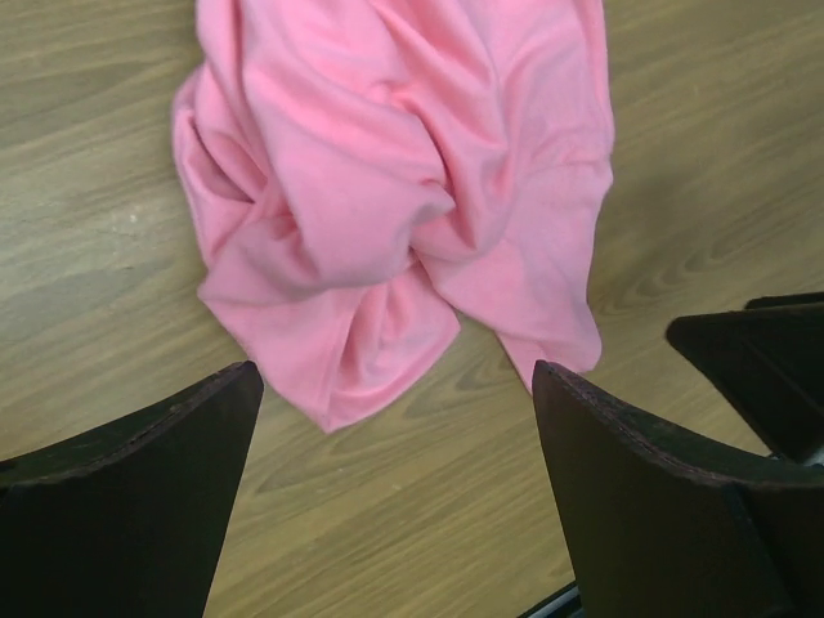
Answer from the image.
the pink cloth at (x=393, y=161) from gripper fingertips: 10.0 cm
